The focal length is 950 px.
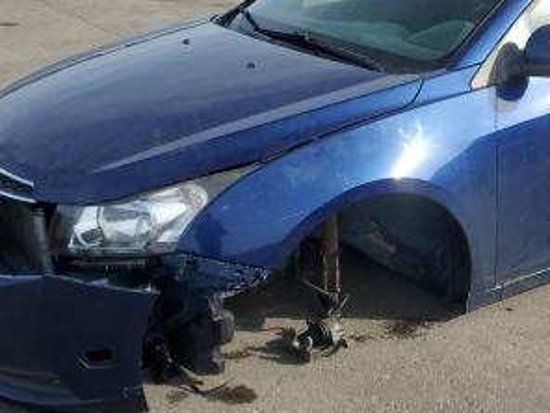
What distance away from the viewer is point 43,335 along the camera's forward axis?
9.26 feet

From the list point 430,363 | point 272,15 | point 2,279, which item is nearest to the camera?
point 2,279

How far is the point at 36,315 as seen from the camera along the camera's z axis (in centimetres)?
280

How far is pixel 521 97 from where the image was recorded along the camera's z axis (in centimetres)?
320

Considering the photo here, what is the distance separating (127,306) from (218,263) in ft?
0.93

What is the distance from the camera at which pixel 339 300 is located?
11.1 feet

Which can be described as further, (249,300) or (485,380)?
(249,300)

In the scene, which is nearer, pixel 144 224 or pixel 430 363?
pixel 144 224

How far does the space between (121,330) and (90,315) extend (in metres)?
0.10

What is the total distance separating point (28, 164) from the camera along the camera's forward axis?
304 cm

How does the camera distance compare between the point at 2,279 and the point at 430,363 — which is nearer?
the point at 2,279

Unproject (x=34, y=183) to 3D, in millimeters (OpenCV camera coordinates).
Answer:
(-707, -74, 2952)

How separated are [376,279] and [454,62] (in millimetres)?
1162

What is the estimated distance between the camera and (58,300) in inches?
109

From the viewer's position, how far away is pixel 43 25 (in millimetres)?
10242

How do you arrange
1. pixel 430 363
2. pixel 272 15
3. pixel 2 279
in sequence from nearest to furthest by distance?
pixel 2 279 → pixel 430 363 → pixel 272 15

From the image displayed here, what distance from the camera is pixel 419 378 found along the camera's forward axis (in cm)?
325

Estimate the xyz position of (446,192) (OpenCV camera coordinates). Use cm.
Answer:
(56, -4, 307)

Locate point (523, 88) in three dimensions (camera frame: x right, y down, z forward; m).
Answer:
(0.86, -0.41, 3.20)

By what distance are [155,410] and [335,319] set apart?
0.69 meters

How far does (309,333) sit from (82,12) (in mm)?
8531

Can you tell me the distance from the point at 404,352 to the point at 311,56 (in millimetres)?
1120

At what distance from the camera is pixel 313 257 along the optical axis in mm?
3362
